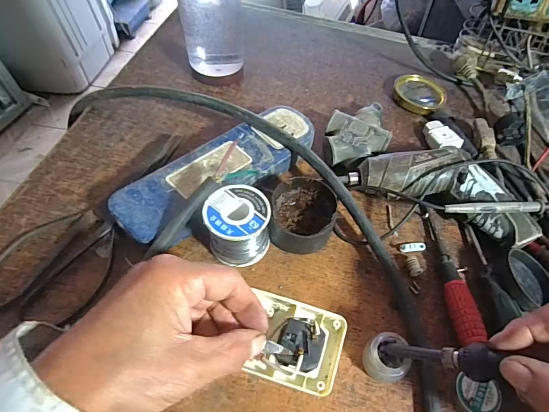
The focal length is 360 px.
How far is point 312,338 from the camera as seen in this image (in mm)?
253

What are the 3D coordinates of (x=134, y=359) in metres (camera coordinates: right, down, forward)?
(-0.071, 0.079, 0.189)

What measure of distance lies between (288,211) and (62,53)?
1.591 m

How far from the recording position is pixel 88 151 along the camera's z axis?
15.20 inches

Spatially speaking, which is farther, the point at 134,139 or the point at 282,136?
the point at 134,139

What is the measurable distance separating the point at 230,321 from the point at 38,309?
0.503 ft

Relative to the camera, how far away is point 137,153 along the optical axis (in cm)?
38.5

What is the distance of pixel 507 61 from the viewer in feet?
1.608

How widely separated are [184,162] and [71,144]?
0.134 m

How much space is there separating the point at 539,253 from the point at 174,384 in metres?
0.333

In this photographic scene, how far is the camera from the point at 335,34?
546 mm

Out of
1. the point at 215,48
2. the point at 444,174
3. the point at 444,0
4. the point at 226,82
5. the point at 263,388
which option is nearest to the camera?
the point at 263,388

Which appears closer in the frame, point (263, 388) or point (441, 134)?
point (263, 388)

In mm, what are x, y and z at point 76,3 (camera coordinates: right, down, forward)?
(-784, -814, 1577)

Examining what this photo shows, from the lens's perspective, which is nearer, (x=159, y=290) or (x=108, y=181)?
(x=159, y=290)

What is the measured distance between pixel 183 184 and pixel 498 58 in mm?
483

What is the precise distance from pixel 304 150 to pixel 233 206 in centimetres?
9.5

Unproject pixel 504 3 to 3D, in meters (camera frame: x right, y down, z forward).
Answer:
(0.273, -0.240, 0.406)

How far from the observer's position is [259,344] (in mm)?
235

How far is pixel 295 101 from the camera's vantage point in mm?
444

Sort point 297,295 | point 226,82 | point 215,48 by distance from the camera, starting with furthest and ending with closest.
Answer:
1. point 226,82
2. point 215,48
3. point 297,295

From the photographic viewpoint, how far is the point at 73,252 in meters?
0.317

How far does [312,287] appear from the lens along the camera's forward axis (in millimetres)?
302
